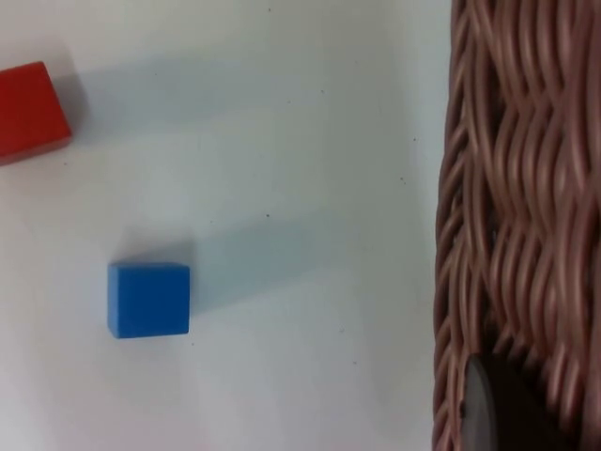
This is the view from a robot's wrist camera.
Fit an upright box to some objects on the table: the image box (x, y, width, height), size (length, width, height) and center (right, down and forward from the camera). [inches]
blue cube: [108, 262, 82, 76], [1.2, 1.2, 1.1], [-2.6, 1.2, 9.7] in

